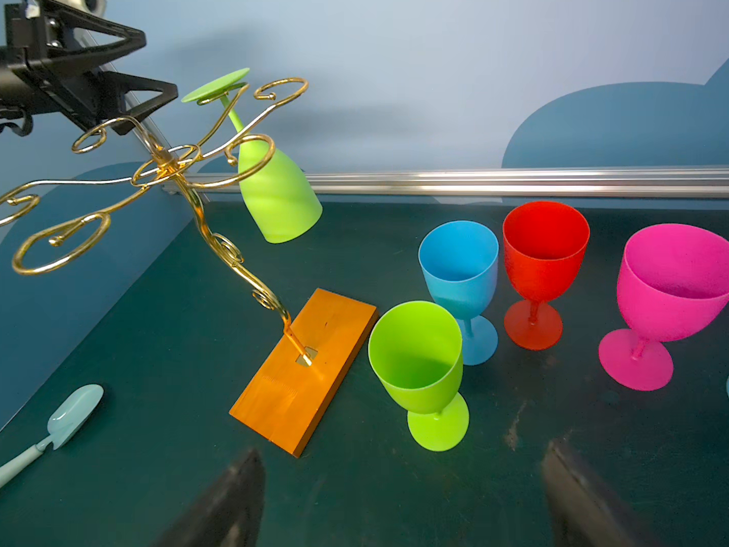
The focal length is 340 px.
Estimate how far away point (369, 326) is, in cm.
51.1
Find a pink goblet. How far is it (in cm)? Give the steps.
Location: (683, 269)
Endpoints: (604, 369), (708, 231)
Apparent size = √((708 − 604)² + (369 − 231)²) = 173 px
Real size ≈ 18.0 cm
Depth = focal length × real size / apparent size = 340 × 18.0 / 173 = 35.4 cm
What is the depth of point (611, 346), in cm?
42.1
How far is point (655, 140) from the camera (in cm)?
49.9
